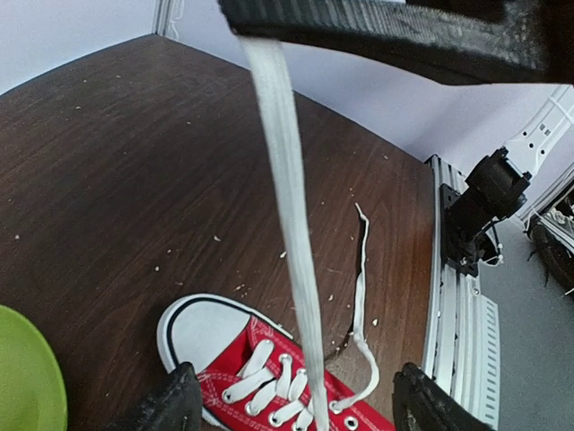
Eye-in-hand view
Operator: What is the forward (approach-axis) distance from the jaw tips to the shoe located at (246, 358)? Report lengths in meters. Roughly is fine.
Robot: Estimated 0.07 m.
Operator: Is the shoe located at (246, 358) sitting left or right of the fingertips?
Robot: left
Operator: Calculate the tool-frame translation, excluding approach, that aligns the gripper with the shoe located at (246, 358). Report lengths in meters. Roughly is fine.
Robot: Move 0.03 m left and 0.07 m down.
